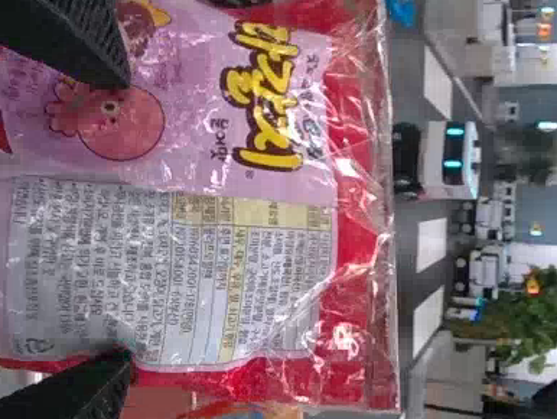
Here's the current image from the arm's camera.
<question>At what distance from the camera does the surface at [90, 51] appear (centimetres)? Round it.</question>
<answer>15 centimetres.</answer>
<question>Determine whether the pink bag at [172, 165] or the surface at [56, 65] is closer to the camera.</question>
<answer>The surface at [56, 65].</answer>
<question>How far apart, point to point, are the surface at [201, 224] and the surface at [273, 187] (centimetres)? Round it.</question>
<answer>3 centimetres.</answer>
